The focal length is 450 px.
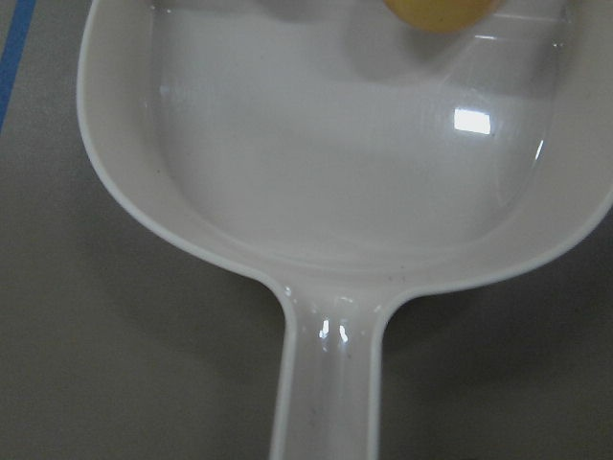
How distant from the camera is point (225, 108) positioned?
0.716ft

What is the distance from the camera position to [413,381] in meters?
0.198

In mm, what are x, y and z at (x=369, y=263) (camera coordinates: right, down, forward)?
(28, 14, 203)

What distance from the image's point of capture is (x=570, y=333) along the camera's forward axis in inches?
7.90

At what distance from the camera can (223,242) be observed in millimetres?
204

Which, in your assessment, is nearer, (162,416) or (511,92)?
(162,416)

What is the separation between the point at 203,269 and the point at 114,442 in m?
0.084

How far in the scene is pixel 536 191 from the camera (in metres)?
0.204

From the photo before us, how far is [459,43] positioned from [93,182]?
0.193 m

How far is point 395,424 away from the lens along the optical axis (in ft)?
0.640

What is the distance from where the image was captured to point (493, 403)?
19.6cm

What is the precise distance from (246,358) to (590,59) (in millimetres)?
212

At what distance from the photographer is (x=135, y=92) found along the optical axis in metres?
0.213

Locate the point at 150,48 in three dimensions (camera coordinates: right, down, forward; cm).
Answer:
(-7.9, -9.3, 22.4)

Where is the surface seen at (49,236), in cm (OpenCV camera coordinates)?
(-12.2, 0.2, 21.1)

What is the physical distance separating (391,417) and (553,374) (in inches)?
2.95

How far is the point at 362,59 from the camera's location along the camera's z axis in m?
0.222

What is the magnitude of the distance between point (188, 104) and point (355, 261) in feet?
0.367

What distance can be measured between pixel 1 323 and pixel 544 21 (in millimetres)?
301
